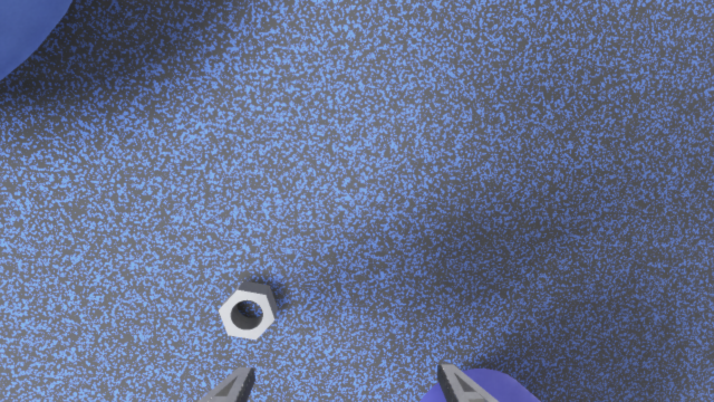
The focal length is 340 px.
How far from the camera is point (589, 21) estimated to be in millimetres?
143

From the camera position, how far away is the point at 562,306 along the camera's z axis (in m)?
0.161

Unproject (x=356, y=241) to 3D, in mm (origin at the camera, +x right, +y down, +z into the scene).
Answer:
(0, 17, 146)

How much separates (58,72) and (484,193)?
6.82 inches

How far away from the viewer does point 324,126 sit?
0.138 m

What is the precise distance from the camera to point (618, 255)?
160mm

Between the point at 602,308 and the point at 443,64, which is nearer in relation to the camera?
the point at 443,64

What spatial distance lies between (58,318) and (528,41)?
223 millimetres

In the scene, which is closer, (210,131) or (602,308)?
(210,131)

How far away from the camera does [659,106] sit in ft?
0.498

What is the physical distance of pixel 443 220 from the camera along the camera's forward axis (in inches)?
5.86

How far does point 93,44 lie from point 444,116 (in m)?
0.137

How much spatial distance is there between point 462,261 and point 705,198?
0.121m

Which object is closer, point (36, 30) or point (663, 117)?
point (36, 30)

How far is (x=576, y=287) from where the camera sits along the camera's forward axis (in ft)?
0.526

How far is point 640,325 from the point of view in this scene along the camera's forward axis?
16.7cm

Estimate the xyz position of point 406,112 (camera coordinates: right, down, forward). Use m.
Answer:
(0.020, -0.037, 0.141)

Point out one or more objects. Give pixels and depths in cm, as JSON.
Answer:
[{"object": "nut", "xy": [242, 322], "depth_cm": 14.1}]
